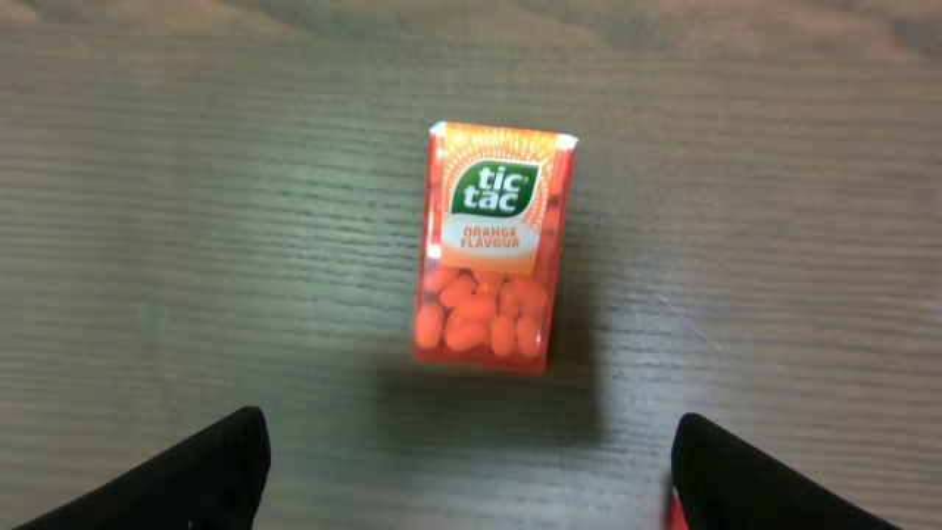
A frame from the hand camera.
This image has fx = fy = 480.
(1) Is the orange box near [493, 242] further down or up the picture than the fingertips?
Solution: Up.
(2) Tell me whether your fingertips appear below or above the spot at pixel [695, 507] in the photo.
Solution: Above.
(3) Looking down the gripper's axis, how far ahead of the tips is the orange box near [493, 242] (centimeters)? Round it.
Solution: 4 cm.
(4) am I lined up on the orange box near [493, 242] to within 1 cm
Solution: No.
